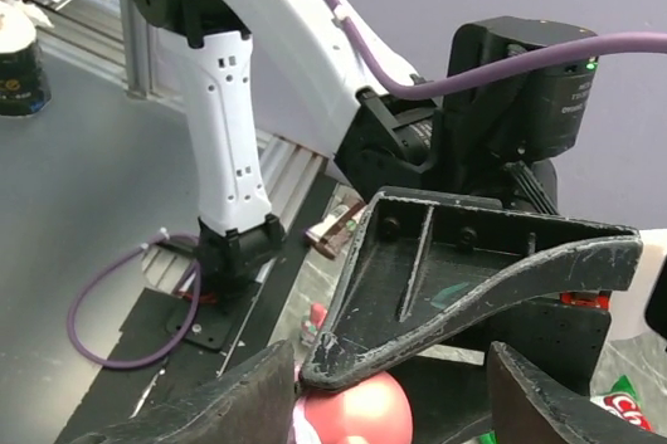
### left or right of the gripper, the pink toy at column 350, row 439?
left

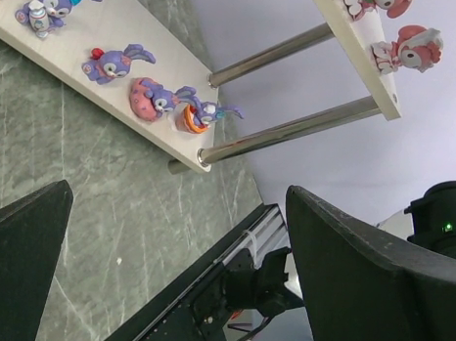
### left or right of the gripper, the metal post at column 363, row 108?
right

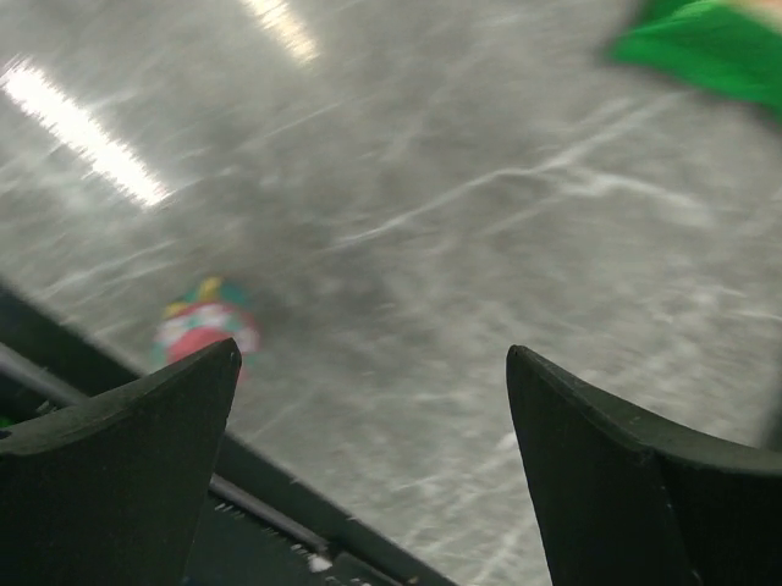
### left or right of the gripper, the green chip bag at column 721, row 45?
right

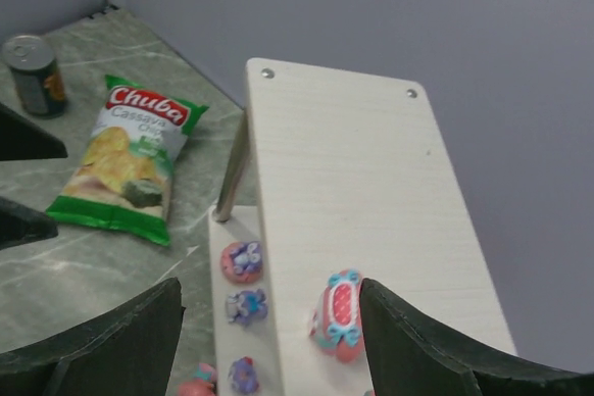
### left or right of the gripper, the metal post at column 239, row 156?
left

